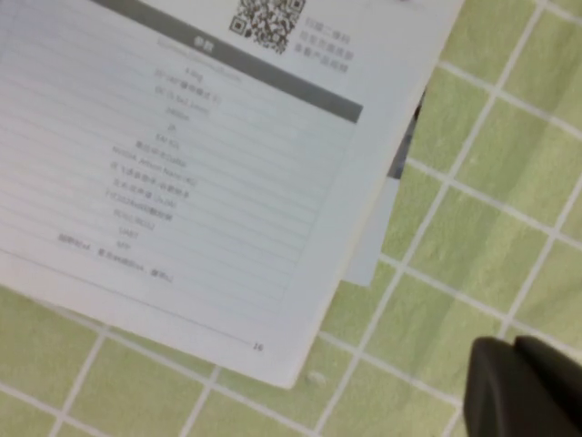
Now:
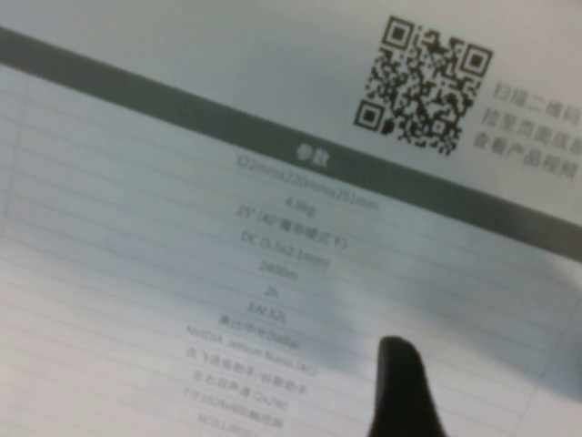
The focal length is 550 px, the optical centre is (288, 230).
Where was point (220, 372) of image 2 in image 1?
[132, 181]
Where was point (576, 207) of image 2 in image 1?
[347, 90]
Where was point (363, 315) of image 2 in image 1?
[228, 148]
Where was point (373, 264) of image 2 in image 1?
[235, 116]
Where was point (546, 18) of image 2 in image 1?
out of view
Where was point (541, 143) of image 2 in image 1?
[329, 52]
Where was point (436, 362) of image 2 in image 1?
[270, 181]
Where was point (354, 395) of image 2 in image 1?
[219, 200]
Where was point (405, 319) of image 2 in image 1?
[253, 152]
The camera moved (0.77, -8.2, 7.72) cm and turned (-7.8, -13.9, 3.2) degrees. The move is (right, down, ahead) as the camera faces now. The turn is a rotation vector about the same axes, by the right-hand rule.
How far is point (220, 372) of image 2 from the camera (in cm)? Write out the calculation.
In image 1: (132, 181)
Lens distortion: small
Without the rotation = (132, 181) rotated by (7.8, 13.9, -3.2) degrees = (263, 112)
Shift in y = 112 - 372 = -260 px
Pixels from centre = 112 - 230 = -118 px
Depth = (focal length · move down - pixels from centre · move ahead) / shift = (550 · (-8.2) - (-118) · 7.72) / (-260) = (-4510 - (-910.96)) / (-260) = -3599.04 / (-260) = 13.8 cm
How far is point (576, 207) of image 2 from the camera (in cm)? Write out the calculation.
In image 1: (347, 90)
Lens distortion: small
Without the rotation = (347, 90) rotated by (7.8, 13.9, -3.2) degrees = (484, -12)
Shift in y = -12 - 207 = -219 px
Pixels from centre = -12 - 230 = -242 px
Depth = (focal length · move down - pixels from centre · move ahead) / shift = (550 · (-8.2) - (-242) · 7.72) / (-219) = (-4510 - (-1868.24)) / (-219) = -2641.76 / (-219) = 12.1 cm
